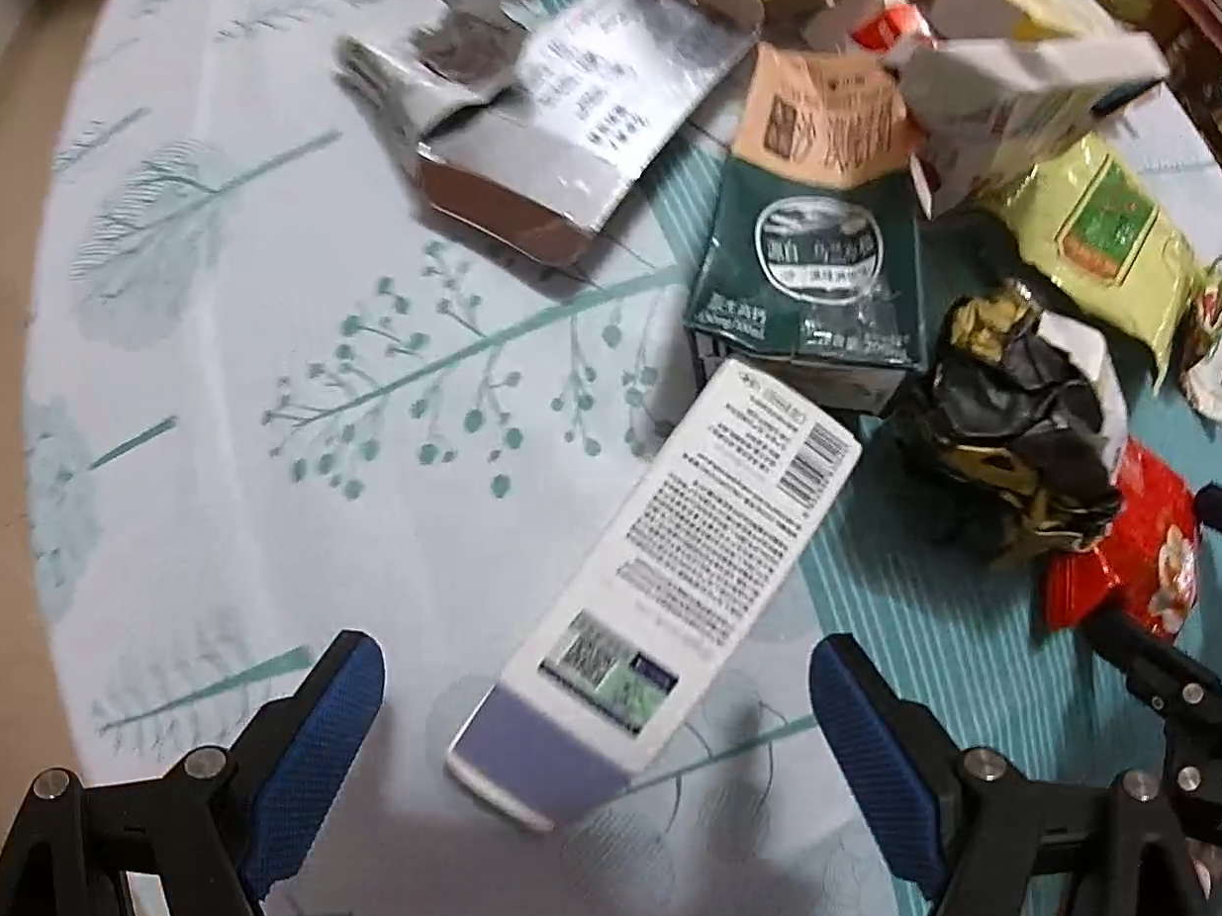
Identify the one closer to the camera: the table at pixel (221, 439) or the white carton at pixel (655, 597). The white carton
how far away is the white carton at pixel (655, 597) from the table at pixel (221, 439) 128 millimeters
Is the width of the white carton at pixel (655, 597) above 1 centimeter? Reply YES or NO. YES
